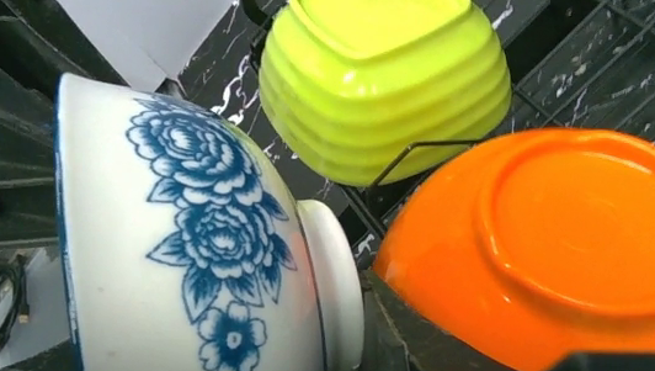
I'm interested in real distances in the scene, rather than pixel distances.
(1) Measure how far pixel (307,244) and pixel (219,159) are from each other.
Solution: ~1.0 inches
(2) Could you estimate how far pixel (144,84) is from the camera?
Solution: ~29.5 inches
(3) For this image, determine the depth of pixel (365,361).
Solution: ~3.4 inches
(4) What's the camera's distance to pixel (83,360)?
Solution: ~2.9 inches
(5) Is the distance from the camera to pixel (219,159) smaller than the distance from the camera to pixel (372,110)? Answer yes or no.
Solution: yes
